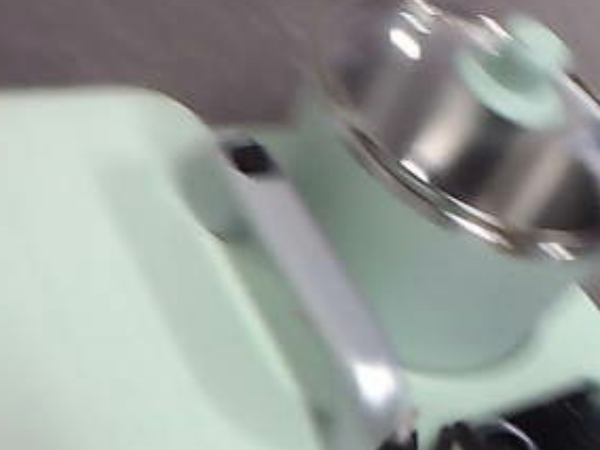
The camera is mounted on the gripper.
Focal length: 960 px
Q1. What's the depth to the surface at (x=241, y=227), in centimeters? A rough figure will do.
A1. 37 cm

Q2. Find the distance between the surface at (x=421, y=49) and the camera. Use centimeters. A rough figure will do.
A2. 44 cm

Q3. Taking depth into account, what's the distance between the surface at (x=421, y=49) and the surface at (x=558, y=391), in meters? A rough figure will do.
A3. 0.17 m

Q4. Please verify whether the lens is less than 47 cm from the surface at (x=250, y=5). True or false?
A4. False

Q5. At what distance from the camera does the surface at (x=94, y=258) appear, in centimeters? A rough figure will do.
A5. 35 cm

